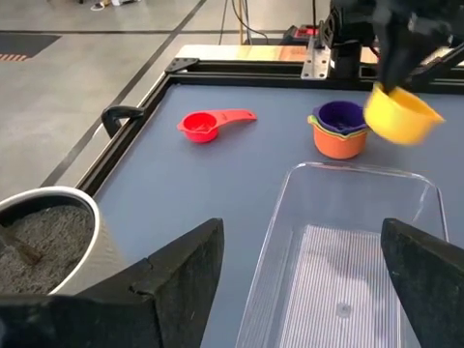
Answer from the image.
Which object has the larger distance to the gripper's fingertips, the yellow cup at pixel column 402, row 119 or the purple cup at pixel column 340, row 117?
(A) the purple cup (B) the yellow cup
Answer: A
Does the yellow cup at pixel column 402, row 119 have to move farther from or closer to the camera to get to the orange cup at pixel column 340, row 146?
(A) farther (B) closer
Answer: A
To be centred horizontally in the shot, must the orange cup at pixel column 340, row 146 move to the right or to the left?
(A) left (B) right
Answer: A
